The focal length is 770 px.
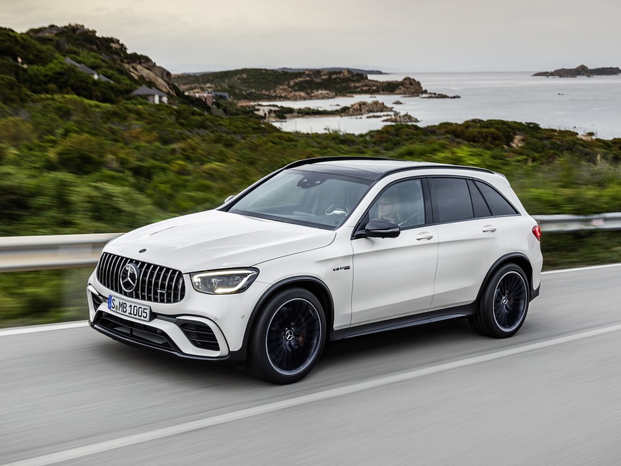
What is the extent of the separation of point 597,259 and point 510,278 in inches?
232

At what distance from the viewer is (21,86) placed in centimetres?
4155

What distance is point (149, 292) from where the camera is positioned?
543cm

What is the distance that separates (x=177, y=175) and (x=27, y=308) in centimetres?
725

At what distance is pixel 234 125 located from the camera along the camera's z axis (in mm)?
40349

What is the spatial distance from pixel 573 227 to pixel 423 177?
21.4ft

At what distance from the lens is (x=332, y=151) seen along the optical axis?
24.4 m

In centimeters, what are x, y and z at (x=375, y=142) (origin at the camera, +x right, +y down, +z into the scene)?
(268, -373, 3175)

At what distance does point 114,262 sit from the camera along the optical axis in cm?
573

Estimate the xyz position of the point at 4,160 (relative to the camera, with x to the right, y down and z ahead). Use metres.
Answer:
(-4.72, -1.12, 11.74)

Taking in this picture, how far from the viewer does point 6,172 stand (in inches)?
429

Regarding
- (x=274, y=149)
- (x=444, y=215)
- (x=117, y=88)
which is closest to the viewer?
(x=444, y=215)

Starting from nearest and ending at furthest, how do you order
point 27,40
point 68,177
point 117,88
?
point 68,177 < point 117,88 < point 27,40

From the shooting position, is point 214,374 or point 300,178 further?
point 300,178

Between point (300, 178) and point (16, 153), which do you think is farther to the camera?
point (16, 153)

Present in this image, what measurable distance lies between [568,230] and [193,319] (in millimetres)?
8801

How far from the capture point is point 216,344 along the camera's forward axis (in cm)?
530

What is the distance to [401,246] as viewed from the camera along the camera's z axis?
636cm

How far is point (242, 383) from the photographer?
5.61 m

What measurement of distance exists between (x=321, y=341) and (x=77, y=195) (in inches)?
240

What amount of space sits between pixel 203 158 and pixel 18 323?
521 inches

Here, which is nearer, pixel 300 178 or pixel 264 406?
pixel 264 406

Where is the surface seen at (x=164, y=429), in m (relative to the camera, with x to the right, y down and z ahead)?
(-0.89, 1.20, 4.67)
